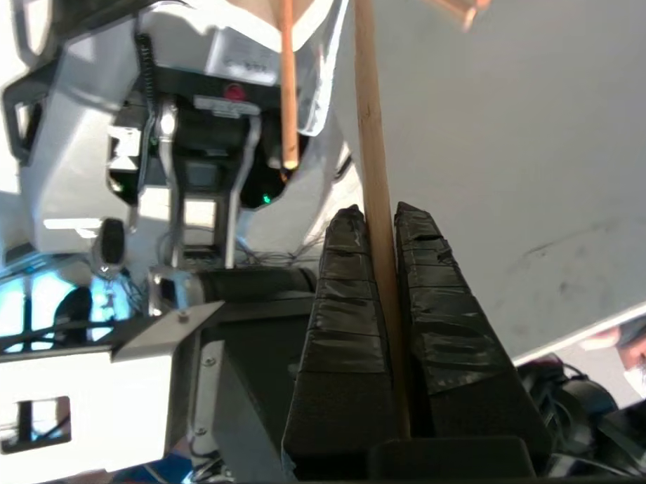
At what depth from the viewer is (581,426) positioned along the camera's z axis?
0.503 meters

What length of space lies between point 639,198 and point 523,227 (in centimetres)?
4.7

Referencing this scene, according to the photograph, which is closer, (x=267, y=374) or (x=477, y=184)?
(x=477, y=184)

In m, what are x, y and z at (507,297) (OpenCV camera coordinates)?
(0.083, 0.025, 0.202)

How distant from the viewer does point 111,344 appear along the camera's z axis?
1.300ft

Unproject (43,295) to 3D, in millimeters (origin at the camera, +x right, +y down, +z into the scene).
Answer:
(-889, 171, 1462)

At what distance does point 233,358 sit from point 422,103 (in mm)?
279

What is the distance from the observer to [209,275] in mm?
561

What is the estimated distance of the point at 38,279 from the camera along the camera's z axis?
1.400 metres

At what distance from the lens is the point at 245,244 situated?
1068 mm

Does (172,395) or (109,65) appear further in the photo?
(109,65)

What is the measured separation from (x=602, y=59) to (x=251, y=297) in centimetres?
41.4

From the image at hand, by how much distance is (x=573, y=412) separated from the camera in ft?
1.697

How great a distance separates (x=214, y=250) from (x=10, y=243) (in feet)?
2.270

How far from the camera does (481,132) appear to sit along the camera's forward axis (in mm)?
227

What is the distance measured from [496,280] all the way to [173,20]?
53.2 cm

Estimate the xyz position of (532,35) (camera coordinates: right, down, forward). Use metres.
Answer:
(0.099, -0.098, 0.211)

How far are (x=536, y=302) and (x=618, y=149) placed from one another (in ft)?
0.227

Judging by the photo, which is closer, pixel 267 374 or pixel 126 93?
pixel 267 374

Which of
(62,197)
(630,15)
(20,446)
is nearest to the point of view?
(630,15)

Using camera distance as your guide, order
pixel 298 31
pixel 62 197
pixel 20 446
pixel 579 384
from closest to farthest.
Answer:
pixel 298 31, pixel 20 446, pixel 579 384, pixel 62 197

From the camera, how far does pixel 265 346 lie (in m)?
0.437

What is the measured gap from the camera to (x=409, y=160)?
267 mm
